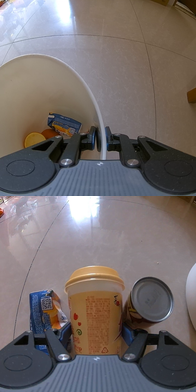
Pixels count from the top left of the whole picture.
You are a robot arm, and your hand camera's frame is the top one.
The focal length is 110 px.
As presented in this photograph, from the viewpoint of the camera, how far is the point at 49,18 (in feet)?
1.680

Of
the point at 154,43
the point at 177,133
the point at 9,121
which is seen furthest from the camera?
the point at 154,43

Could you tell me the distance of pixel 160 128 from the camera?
363 mm

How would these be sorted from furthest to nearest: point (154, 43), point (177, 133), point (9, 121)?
point (154, 43) > point (177, 133) > point (9, 121)

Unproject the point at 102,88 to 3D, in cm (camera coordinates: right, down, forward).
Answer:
(1.7, -3.5, 39.4)

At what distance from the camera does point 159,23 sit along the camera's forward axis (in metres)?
0.553

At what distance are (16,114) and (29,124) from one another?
39 mm

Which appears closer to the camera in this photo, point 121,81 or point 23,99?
point 23,99

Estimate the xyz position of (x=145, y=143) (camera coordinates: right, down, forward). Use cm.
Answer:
(3.6, 3.5, 7.6)

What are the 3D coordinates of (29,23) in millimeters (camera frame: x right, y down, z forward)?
(-448, -486, 507)

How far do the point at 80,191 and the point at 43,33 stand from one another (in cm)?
63.6

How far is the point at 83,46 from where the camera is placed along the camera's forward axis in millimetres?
439

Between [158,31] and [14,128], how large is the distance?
78.5 cm

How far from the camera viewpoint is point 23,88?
169 millimetres

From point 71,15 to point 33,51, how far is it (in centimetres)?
31.7

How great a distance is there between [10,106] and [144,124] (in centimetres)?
39.2

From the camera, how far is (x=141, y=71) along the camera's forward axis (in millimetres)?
422

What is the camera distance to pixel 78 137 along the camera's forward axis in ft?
0.284

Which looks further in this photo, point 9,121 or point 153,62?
point 153,62

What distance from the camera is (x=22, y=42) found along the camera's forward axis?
450mm

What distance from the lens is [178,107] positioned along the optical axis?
392 millimetres

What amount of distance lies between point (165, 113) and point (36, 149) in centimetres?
44.1

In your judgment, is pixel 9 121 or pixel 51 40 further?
pixel 51 40
